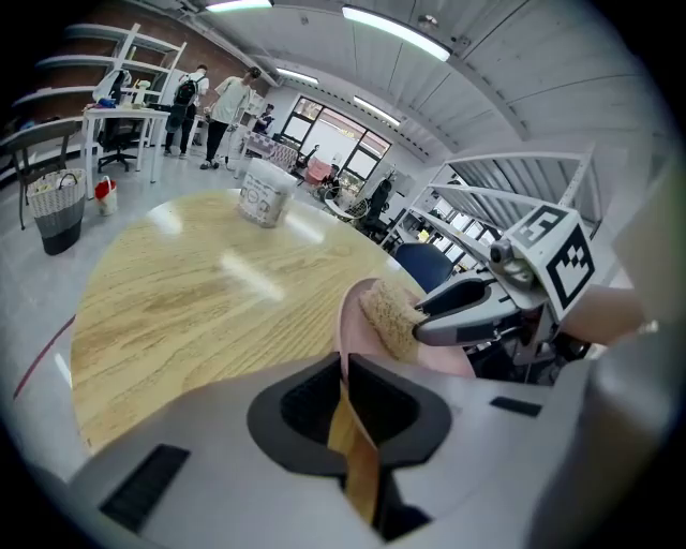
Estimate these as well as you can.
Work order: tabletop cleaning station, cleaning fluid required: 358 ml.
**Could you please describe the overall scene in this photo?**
A gripper reaches over a round wood-patterned table, where a second gripper with black-and-white square markers holds a tan, rough-textured object over a pink dish. A white container also stands on the table. Behind it is a bright workshop-like room with shelves, desks, chairs and two people standing at the back left.

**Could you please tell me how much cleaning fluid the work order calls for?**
358 ml

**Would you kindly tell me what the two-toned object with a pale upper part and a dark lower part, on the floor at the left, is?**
A basket

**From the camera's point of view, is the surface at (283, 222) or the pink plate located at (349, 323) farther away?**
surface at (283, 222)

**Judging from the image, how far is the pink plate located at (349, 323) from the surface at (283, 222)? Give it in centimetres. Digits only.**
21.5

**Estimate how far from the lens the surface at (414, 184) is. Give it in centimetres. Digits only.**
469.7

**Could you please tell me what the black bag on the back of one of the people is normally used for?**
It is normally used for carrying personal belongings.

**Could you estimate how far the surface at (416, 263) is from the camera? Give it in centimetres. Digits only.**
111.1

